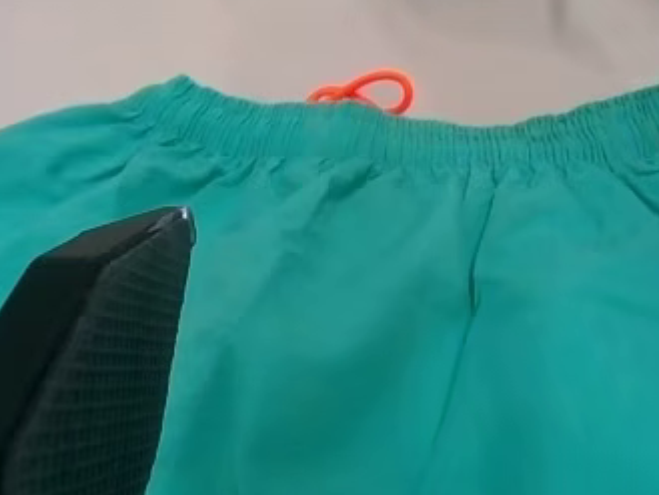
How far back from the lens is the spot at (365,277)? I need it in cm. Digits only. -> 26.4
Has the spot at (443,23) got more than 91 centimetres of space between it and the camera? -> No
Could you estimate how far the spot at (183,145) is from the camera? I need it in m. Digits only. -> 0.318
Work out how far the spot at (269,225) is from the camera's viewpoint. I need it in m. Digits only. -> 0.284
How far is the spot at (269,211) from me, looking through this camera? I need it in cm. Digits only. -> 29.1
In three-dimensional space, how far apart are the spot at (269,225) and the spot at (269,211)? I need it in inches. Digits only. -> 0.4
